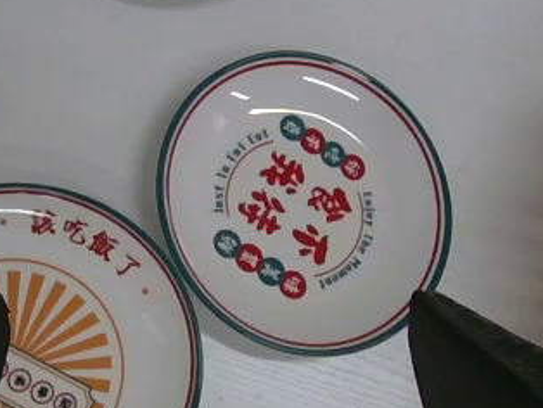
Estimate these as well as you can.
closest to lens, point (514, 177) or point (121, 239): point (121, 239)
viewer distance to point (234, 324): 40 centimeters
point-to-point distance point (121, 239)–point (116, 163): 5 centimeters
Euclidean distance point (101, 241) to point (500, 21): 37 centimeters
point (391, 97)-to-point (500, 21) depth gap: 8 centimeters
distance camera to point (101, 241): 38 centimeters
